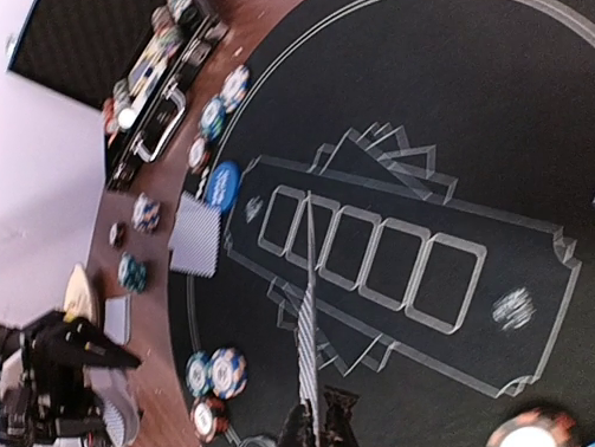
Has the spot at pixel column 285, row 258 got more than 27 inches of space between it and the camera? Return a boolean. -> False
The spot at pixel column 43, row 18 from the spot at pixel column 108, row 179, distance? -> Approximately 12.2 inches.
For this image, is the spot at pixel column 43, row 18 less than 44 inches away from the camera? Return a boolean. -> True
Tell me the distance between the camera and the spot at pixel column 108, row 179. -> Approximately 21.7 inches.
Relative to the camera, is the spot at pixel column 258, row 10 nearer than the spot at pixel column 343, row 196? Return a boolean. -> False
Give the depth of the spot at pixel column 278, row 219 relative to the camera. -> Approximately 12.2 inches.
distance from camera to the spot at pixel column 521, row 124? -> Approximately 7.3 inches.
